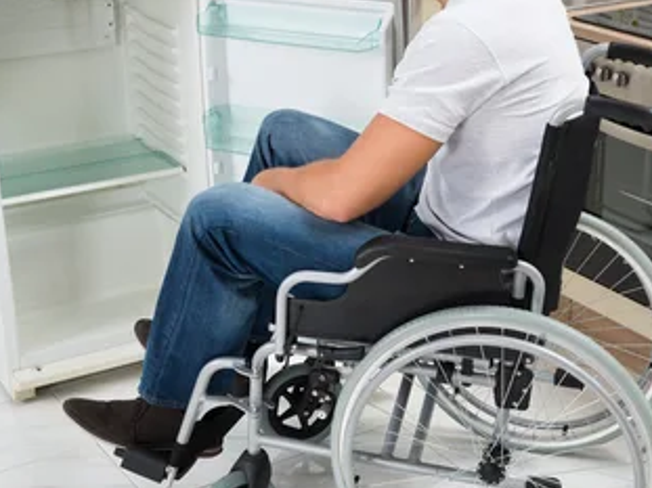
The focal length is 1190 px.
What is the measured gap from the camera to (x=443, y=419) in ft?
8.75

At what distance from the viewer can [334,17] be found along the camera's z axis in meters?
2.54

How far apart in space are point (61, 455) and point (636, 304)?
1.32 m

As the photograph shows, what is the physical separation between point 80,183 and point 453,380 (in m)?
1.23

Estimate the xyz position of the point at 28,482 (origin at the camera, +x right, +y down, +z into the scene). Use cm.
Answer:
(-61, 49, 252)

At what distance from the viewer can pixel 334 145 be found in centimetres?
227

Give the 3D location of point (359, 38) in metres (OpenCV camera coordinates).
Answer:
(0.07, -0.42, 2.46)

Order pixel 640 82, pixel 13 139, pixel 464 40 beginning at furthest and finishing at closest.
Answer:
pixel 13 139, pixel 640 82, pixel 464 40

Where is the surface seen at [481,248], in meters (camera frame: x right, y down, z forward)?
(0.24, 0.01, 1.85)

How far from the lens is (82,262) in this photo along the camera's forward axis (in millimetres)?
3223

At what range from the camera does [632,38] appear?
102 inches

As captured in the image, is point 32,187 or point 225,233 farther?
point 32,187

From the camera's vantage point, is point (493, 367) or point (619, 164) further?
point (619, 164)

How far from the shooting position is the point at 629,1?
2995 millimetres

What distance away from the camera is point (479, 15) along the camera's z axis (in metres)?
1.83

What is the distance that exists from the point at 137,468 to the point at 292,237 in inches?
21.4

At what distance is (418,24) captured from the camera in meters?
3.04

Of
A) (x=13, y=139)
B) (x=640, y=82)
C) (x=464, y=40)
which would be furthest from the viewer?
(x=13, y=139)

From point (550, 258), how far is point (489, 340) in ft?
0.58

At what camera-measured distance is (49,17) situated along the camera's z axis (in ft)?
9.67

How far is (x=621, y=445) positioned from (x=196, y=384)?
1003 mm

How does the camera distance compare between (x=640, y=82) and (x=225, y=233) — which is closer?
(x=225, y=233)

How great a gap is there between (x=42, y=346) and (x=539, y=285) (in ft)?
4.73
